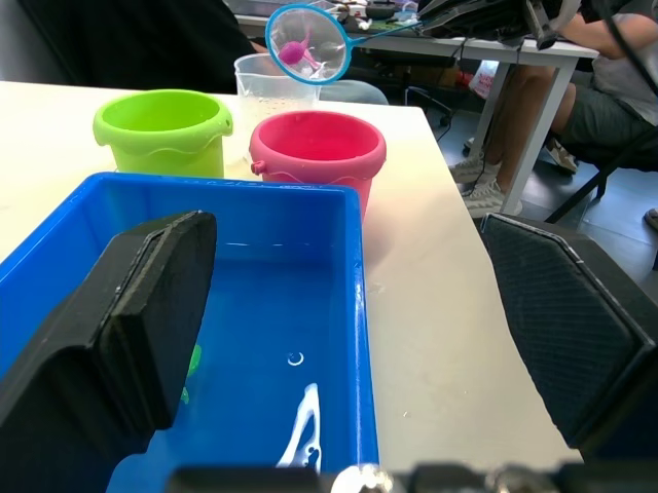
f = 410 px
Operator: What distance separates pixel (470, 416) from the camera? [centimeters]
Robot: 24.3 cm
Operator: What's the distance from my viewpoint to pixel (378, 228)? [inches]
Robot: 15.3 in
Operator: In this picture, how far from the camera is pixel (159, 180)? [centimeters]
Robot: 28.7 cm
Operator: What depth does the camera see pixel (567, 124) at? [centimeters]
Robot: 126.5 cm
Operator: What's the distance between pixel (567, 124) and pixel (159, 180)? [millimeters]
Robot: 1364 mm
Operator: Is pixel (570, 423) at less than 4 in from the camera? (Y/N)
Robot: Y
